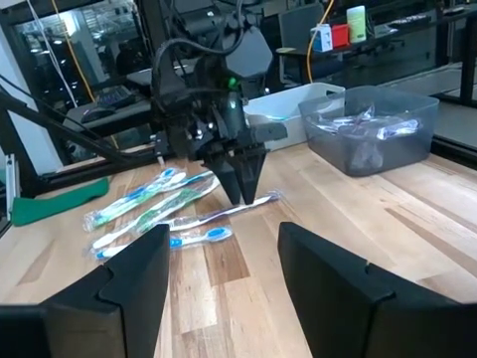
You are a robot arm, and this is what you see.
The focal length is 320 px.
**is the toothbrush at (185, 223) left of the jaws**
Yes.

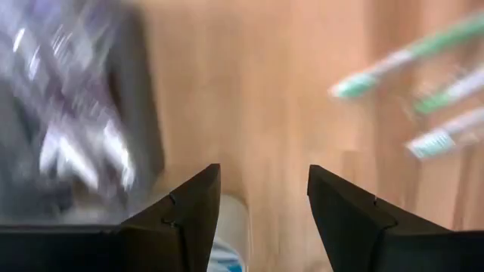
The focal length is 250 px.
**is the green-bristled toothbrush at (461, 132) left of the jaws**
No.

